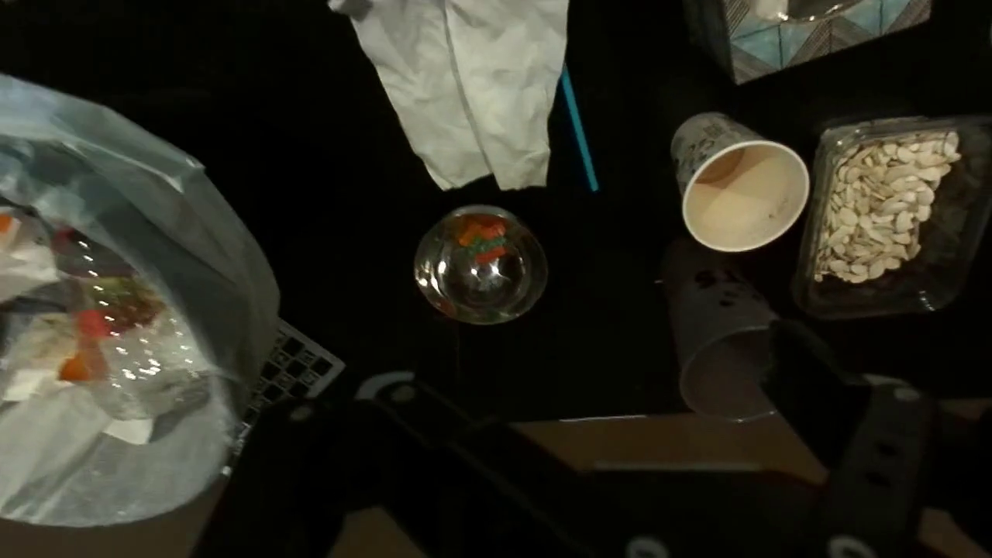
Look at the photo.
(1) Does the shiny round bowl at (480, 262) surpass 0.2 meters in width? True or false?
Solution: False.
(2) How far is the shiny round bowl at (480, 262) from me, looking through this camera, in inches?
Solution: I'd say 21.8 inches.
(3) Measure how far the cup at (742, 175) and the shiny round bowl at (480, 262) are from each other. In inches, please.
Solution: I'd say 9.8 inches.
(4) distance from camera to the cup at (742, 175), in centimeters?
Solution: Somewhere near 50.2 centimeters.
